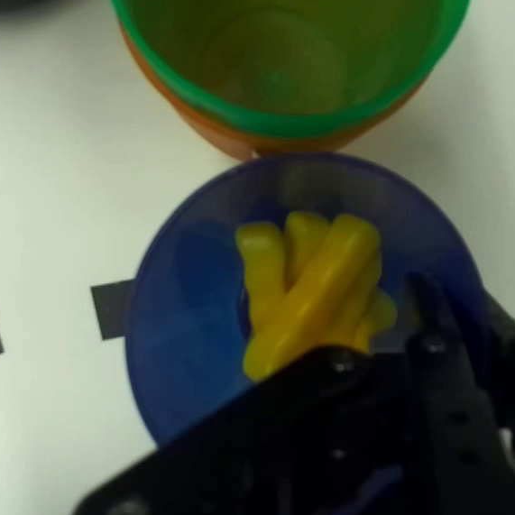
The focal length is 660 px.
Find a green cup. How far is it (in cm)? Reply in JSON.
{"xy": [282, 24], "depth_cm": 21.4}
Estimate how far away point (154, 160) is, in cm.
22.0
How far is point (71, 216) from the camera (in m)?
0.215
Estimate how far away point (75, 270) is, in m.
0.213
